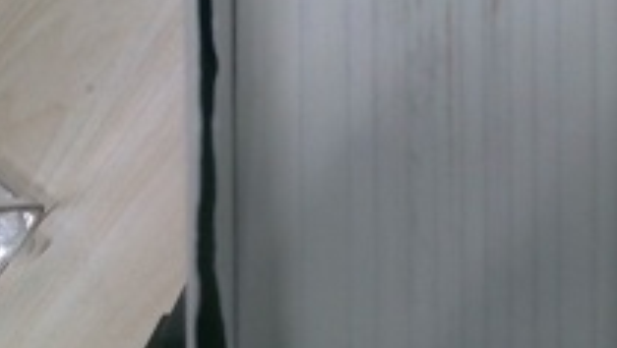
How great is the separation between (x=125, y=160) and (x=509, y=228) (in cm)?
23.9

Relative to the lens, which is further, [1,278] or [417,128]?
[1,278]

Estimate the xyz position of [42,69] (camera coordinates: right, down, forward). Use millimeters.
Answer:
(-112, -44, 278)

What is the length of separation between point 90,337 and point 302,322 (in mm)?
241

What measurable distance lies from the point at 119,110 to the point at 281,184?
0.231 meters

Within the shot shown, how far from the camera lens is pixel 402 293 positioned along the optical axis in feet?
0.196

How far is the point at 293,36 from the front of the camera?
0.203ft

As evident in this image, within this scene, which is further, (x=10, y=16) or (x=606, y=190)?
(x=10, y=16)

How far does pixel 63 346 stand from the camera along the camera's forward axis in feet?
0.902

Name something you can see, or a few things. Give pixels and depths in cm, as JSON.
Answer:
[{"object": "page block", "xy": [453, 222], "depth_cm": 5.9}]

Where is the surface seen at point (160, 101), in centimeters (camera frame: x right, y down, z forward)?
(-6.2, -3.0, 27.8)

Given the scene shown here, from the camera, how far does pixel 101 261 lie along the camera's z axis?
27.6 centimetres

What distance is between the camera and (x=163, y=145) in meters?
0.278

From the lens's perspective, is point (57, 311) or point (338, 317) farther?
point (57, 311)

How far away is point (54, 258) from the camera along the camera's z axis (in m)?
0.276

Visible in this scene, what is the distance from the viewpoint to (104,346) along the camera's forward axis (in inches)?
10.85

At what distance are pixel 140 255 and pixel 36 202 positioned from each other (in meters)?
0.049

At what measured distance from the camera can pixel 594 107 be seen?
58 mm
